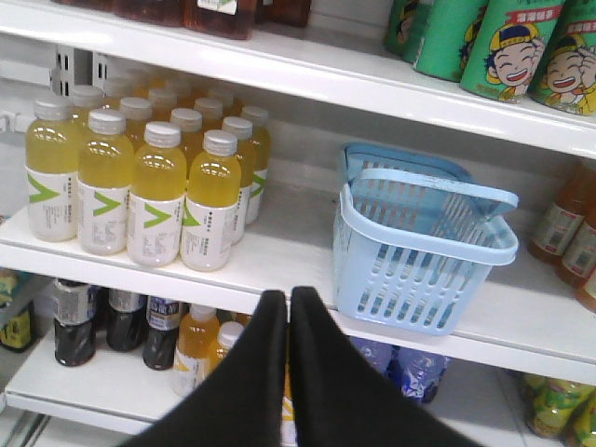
camera depth of the point at x=399, y=379 (cm) = 76.6
sensor-to-point at x=162, y=325 distance (cm) = 77.4
the point at x=399, y=379 to the point at x=575, y=196 dist (cm) = 42.1
the point at x=352, y=23 distance from lens (cm) = 75.9
dist the point at x=248, y=73 to the point at x=352, y=23 (cm) = 37.4
depth reading for the point at x=575, y=196 (cm) = 76.5
the point at x=539, y=317 z distance from camera (cm) = 67.5
